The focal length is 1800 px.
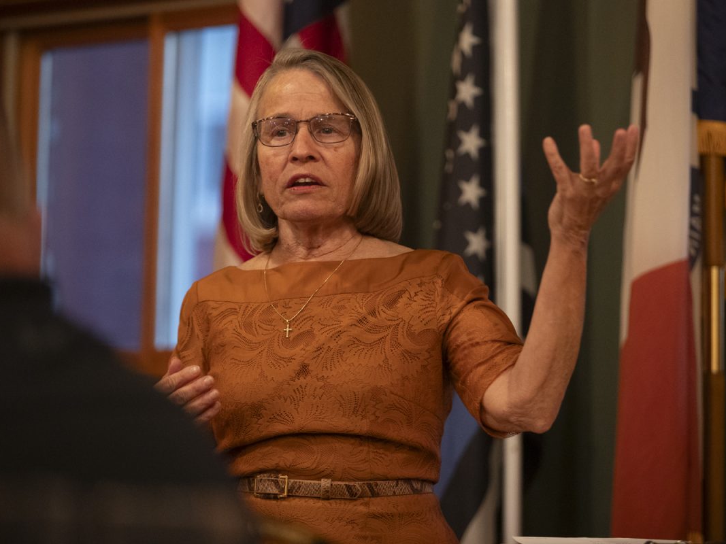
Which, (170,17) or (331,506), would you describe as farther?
(170,17)

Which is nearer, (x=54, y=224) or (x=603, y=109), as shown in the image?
(x=603, y=109)

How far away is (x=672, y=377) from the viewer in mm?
4817

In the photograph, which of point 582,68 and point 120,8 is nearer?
point 582,68

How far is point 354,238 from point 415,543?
947mm

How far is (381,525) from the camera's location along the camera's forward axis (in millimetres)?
3418

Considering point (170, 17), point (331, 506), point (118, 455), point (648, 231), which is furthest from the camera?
point (170, 17)

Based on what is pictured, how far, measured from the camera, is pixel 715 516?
191 inches

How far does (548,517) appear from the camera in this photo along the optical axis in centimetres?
569

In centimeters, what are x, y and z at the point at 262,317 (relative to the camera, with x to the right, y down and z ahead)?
(-21, 10, 387)

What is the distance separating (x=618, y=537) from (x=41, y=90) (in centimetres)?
404

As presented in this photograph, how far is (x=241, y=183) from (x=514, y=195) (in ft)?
3.96

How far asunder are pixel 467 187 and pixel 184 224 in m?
2.22

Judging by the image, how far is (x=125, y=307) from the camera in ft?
25.2

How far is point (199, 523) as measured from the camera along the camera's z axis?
1.23 m

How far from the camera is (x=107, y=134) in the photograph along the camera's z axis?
7896mm

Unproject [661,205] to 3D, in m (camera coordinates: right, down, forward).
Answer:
(0.82, -0.18, 4.93)

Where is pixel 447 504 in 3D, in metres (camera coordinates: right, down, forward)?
(0.24, 0.67, 5.22)

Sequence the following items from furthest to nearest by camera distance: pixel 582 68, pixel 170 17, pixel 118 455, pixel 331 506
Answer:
pixel 170 17
pixel 582 68
pixel 331 506
pixel 118 455

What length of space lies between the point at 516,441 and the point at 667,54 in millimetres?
1163

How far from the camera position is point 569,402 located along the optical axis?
18.5ft

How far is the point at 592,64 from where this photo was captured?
5.84 m

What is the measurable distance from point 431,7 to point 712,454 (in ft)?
6.93
